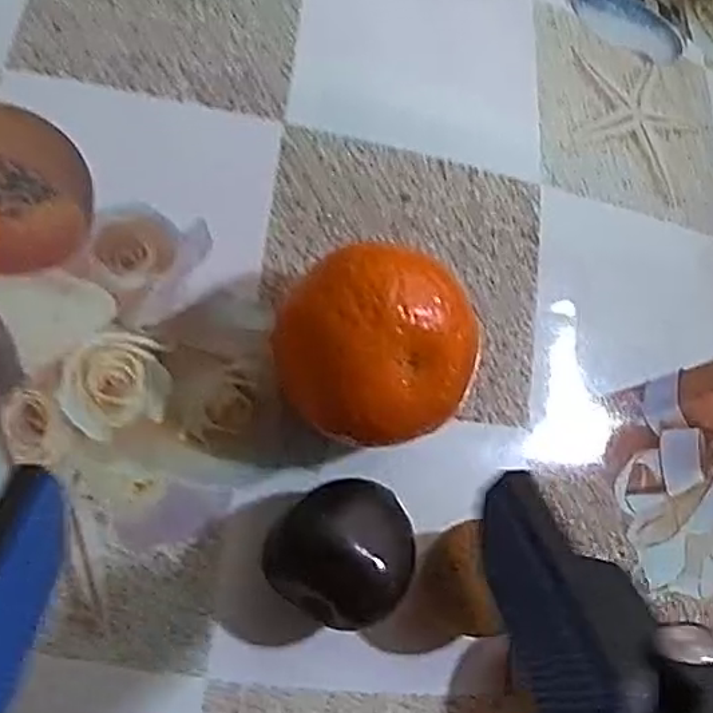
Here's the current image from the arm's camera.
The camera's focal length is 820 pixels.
Teleop here, how wide is the orange seen at x=380, y=332 so I can set the jaws, in cm? Answer in JSON.
Answer:
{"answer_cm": 3.9}
Between the dark round fruit seen at x=343, y=543 and the orange seen at x=380, y=332, what's the distance, in cm? Answer in JSON.
Answer:
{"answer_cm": 3.9}
